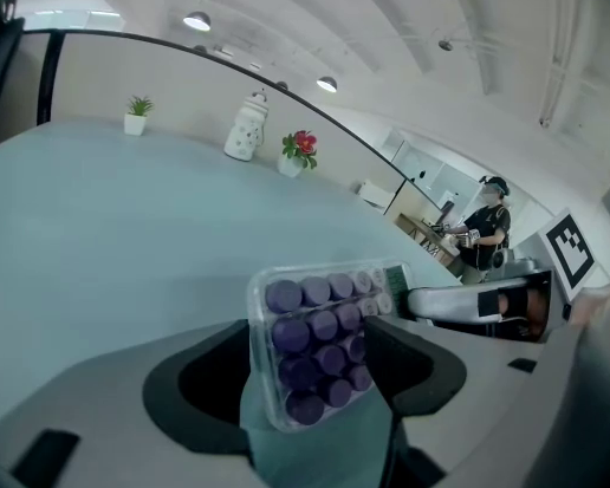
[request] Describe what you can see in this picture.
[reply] A gripper with dark jaws is at a clear plastic container filled with round purple items, above a pale blue-green table. A green potted plant, a white bottle-shaped item and a potted plant with a red bloom stand along the back of the table. Beyond the partition, a person in dark clothes and a cap stands in a white room with lamps on the ceiling.
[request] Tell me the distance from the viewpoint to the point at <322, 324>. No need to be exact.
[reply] About 0.10 m.
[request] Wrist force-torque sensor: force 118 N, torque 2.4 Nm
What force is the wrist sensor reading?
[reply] The wrist sensor reads a force of 118 N.
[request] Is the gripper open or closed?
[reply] Open, around the clear container.
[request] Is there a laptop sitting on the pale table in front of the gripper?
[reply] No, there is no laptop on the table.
